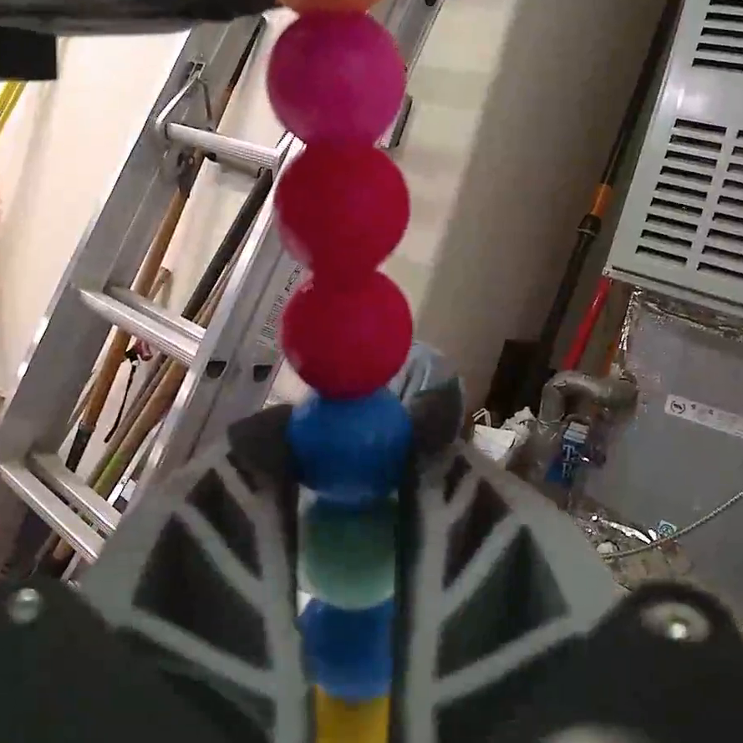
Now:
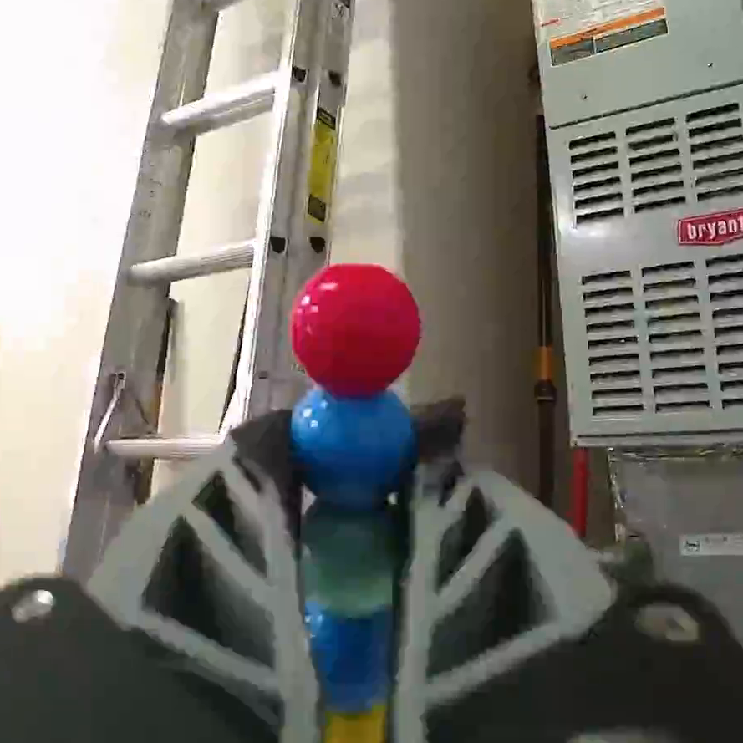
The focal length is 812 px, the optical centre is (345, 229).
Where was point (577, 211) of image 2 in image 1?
[697, 54]
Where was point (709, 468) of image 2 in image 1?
[722, 343]
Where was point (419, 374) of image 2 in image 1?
[481, 162]
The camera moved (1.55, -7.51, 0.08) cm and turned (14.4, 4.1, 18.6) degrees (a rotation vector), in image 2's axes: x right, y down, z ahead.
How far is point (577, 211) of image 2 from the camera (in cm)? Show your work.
In image 1: (697, 54)
Lens distortion: too large to triangulate
Estimated depth ≈ 129.4 cm
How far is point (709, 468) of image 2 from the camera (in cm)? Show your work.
In image 1: (722, 343)
Lens distortion: too large to triangulate
Estimated depth ≈ 125.2 cm
